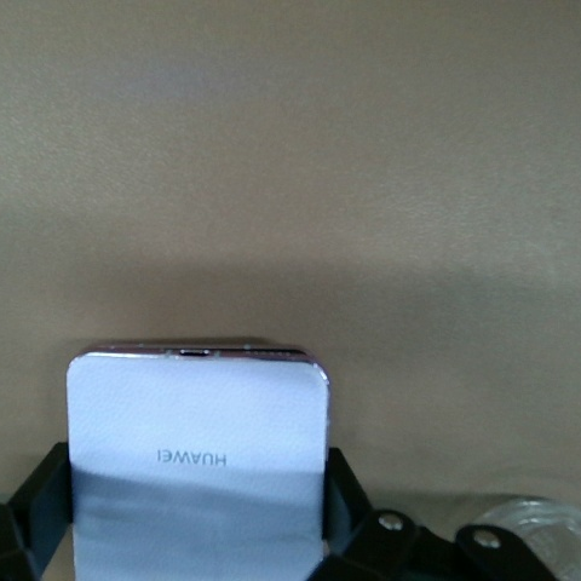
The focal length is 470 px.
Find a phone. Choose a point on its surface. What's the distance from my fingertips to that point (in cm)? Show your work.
Where the fingertips would meet: at (203, 462), depth ≈ 16.4 cm
Phone: at (200, 442), depth ≈ 13.2 cm
Forward = object depth - fingertip depth = 13.2 - 16.4 = -3.2 cm
Right of the fingertips ≈ 0.1 cm
Down from the fingertips ≈ -1.7 cm
Straight-line distance = sqrt(forward^2 + right^2 + down^2) = sqrt((-3.2)^2 + 0.1^2 + (-1.7)^2) = 3.6 cm
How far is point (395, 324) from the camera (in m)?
0.152
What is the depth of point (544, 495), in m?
0.163
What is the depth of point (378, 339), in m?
0.153
